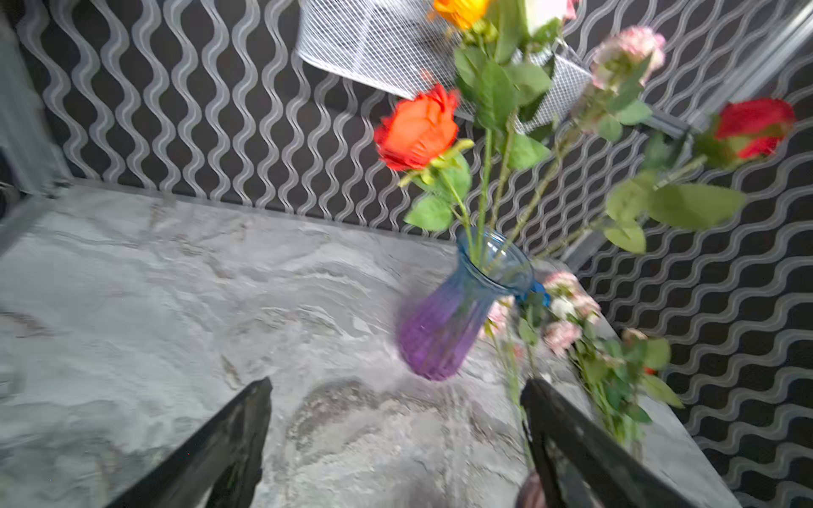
The remaining forward travel before the fingers are even with the purple vase seen at <438, 332> is 23.8 cm.
In the plane at right angles to the fingers, the tool must move to align with the orange-red rose seen at <416, 134> by 1.3 cm to the right and 5.6 cm up.
The lateral move that lines the hand up with the purple vase seen at <438, 332> is 5.3 cm to the right.
